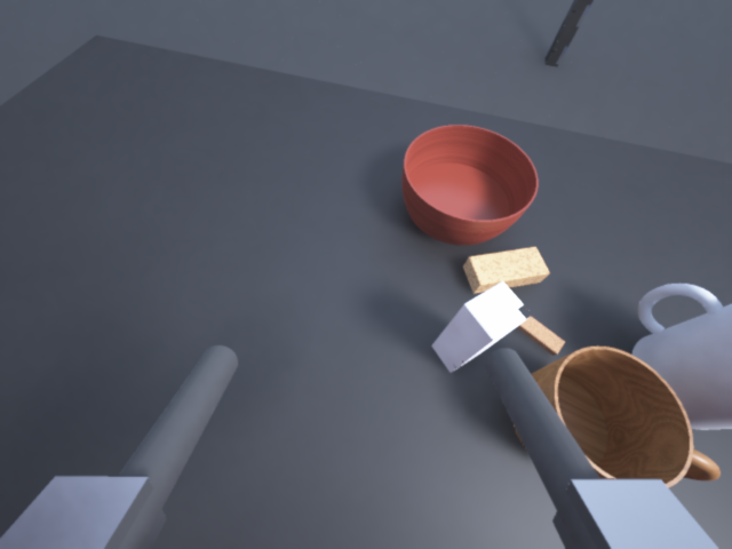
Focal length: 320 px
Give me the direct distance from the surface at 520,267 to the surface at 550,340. approx. 0.08 meters
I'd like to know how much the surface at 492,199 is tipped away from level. approx. 0°
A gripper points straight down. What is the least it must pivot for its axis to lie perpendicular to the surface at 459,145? approx. 82°
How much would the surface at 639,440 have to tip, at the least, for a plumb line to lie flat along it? approx. 2°
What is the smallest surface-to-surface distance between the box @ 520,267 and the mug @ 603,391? approx. 0.09 meters
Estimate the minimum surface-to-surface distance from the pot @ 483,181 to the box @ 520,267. approx. 0.02 meters
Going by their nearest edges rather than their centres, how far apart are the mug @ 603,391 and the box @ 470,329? approx. 0.04 meters
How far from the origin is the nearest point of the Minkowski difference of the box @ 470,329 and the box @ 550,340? approx. 0.05 meters
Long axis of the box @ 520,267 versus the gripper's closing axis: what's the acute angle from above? approx. 12°
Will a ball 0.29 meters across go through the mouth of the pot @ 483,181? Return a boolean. false
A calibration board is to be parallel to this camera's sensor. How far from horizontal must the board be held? approx. 29°
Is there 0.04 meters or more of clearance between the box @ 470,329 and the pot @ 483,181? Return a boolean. true
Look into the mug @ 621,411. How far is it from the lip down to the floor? approx. 0.07 meters
